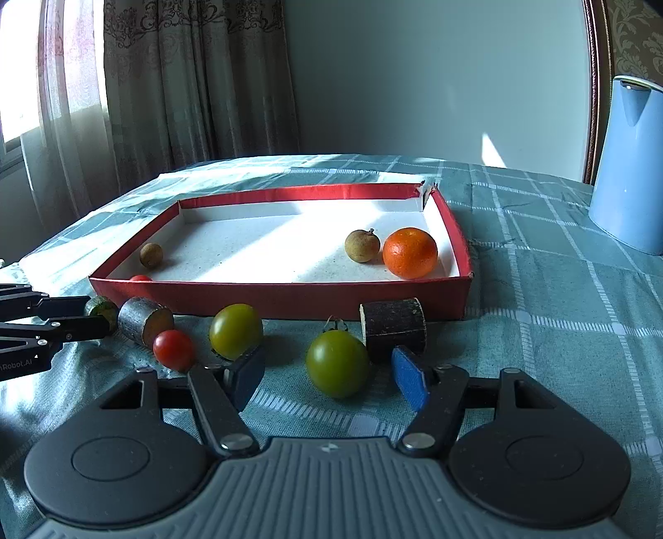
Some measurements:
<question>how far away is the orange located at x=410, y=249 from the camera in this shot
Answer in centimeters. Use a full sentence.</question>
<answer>The range from the camera to the orange located at x=410, y=249 is 22.5 cm.</answer>
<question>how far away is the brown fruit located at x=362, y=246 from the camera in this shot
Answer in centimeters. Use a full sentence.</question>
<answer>The range from the camera to the brown fruit located at x=362, y=246 is 25.5 cm.</answer>
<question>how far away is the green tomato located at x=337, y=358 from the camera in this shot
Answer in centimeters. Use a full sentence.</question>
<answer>The range from the camera to the green tomato located at x=337, y=358 is 14.7 cm.</answer>
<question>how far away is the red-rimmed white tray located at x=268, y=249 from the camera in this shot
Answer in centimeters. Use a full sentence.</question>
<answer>The range from the camera to the red-rimmed white tray located at x=268, y=249 is 30.1 cm.</answer>
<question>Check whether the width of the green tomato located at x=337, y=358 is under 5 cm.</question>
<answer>Yes.</answer>
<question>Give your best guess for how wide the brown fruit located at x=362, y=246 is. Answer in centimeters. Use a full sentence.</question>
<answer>The true width of the brown fruit located at x=362, y=246 is 2.9 cm.</answer>
